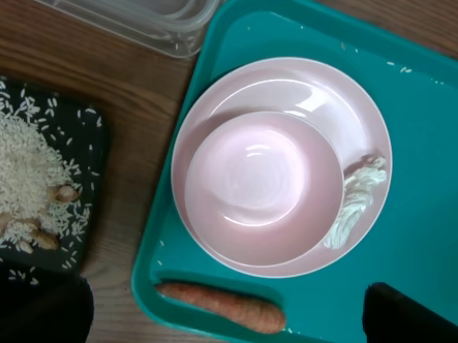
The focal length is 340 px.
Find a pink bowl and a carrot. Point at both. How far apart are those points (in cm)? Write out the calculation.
Pink bowl: pixel (264, 182), depth ≈ 29.1 cm
Carrot: pixel (250, 311), depth ≈ 30.3 cm
Gap across the image ≈ 11.7 cm
Depth gap = 30.3 − 29.1 = 1.2 cm
Distance = √(gap across the image² + depth gap²) = √(11.7² + 1.2²) = 11.8 cm
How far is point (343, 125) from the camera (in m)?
0.285
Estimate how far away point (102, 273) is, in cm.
30.4
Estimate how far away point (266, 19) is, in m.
0.271
